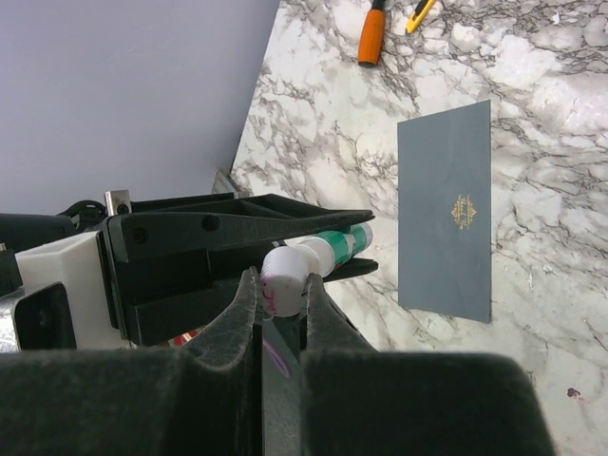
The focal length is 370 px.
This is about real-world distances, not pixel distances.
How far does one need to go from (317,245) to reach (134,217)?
82mm

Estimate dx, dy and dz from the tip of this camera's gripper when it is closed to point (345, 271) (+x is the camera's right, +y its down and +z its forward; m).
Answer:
(0.025, 0.001, 0.038)

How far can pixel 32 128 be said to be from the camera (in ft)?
1.950

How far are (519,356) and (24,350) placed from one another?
1.239ft

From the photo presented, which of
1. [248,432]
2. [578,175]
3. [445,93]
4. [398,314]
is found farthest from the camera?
[398,314]

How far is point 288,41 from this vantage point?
2.038 feet

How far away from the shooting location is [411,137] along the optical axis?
0.435 metres

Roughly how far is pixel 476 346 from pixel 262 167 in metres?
0.466

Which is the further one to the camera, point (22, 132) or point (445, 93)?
point (22, 132)

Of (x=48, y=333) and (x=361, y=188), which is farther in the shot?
(x=361, y=188)

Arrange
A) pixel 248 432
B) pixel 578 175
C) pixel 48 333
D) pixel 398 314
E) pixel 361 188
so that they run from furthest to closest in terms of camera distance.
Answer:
pixel 361 188 > pixel 398 314 > pixel 578 175 > pixel 48 333 > pixel 248 432

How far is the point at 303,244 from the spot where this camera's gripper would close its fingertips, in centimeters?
2.0

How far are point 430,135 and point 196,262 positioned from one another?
1.064 ft

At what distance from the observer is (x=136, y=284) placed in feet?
0.577

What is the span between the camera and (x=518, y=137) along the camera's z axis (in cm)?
34.4

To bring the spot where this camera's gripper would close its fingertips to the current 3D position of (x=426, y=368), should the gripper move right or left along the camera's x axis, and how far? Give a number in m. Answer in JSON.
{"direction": "right", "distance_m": 0.016}

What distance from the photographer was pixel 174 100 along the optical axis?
2.256 ft

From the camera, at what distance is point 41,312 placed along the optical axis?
14.7 cm

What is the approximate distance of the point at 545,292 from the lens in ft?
1.078

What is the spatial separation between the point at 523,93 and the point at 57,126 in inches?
26.56

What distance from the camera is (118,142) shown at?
0.679 meters

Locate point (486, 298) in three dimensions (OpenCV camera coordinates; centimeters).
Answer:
(17.9, 6.8, 36.7)

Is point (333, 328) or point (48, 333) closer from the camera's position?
point (333, 328)

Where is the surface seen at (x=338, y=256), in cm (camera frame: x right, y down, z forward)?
(1.5, 1.2, 17.5)

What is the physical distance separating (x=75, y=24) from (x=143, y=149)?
0.740ft

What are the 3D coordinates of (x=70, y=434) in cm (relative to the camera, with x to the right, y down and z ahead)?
(-1.9, 1.6, 3.0)

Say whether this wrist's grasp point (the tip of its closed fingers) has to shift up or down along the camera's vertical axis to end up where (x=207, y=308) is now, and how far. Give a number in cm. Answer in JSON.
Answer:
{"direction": "down", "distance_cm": 1.9}
